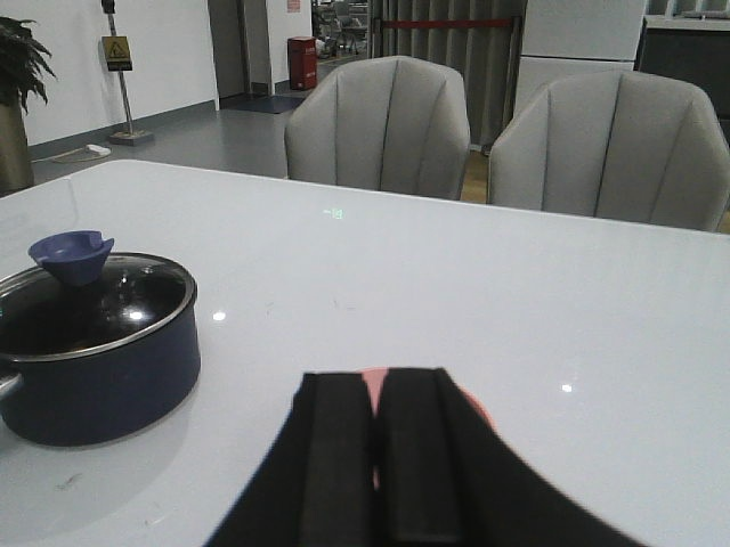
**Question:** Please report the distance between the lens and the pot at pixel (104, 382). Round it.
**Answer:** 16 in

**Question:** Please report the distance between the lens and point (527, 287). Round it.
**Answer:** 27 in

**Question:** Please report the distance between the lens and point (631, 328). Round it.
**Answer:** 24 in

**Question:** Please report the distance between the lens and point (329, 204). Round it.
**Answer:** 37 in

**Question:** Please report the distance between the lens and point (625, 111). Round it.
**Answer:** 49 in

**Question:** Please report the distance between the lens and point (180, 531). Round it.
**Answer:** 15 in

